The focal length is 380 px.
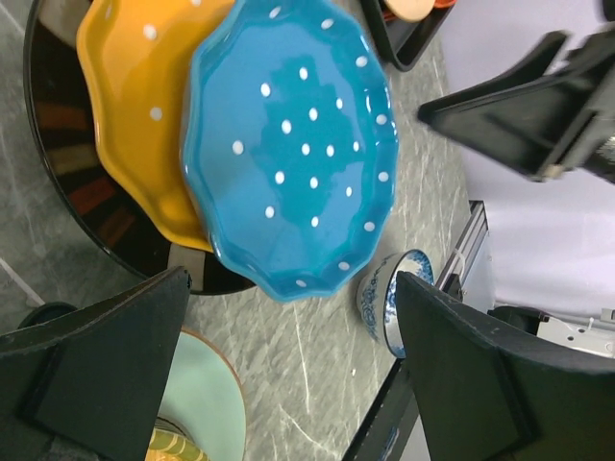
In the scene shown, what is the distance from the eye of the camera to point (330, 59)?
253 mm

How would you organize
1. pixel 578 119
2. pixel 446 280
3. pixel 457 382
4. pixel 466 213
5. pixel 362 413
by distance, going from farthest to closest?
pixel 466 213
pixel 446 280
pixel 362 413
pixel 578 119
pixel 457 382

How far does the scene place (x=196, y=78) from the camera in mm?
183

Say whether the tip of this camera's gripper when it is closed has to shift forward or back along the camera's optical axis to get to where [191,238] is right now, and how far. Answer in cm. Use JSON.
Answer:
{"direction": "forward", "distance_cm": 6.4}

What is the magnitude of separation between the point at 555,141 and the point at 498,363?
23.6 centimetres

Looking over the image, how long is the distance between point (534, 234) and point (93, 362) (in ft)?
2.733

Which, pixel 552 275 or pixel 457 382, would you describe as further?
pixel 552 275

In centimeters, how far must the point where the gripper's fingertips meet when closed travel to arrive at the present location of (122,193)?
10.9

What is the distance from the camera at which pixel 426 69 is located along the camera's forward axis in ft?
1.747

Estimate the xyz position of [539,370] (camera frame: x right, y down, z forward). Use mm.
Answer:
(36, 21, 57)

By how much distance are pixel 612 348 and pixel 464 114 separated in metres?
0.405

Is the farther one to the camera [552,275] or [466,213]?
[552,275]

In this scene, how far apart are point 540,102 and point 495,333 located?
0.724 ft

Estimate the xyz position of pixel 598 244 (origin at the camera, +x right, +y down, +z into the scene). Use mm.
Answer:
(540, 21, 688)

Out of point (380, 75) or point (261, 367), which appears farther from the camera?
point (261, 367)

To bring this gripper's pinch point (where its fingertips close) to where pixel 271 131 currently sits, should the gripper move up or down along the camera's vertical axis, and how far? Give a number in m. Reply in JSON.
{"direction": "up", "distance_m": 0.080}

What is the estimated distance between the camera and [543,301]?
2.748 feet

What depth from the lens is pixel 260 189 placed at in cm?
22.8

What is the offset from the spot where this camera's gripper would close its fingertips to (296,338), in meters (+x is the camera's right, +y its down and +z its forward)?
(-0.003, 0.083, 0.210)

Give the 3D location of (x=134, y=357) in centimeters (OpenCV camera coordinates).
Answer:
(-4.7, 3.4, 10.3)

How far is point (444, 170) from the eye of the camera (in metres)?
0.606

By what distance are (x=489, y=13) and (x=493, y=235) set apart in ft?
1.423

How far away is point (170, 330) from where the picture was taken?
0.425ft

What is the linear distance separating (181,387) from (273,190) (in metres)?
0.124

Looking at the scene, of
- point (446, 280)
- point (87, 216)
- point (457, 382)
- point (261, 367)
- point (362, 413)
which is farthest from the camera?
point (446, 280)

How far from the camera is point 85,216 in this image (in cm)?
17.9

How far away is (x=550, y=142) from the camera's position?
24.9cm
